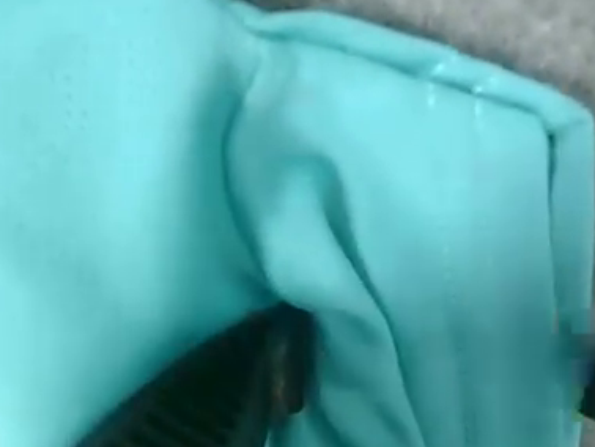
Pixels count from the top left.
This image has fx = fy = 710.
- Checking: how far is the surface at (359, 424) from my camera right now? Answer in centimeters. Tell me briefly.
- The distance between the lens and the surface at (359, 424) is 12.8 cm.
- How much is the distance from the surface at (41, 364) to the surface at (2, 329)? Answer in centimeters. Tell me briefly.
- The straight-line distance between the surface at (41, 364) and the surface at (2, 329) is 0.8 cm.
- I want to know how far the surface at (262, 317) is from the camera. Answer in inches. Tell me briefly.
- The surface at (262, 317) is at a depth of 5.0 in.
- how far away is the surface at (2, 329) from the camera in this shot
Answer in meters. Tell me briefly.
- From the viewpoint of this photo, the surface at (2, 329) is 0.111 m away.
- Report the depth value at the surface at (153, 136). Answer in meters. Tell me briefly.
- The range from the camera to the surface at (153, 136) is 0.111 m.
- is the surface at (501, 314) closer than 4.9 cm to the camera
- No.
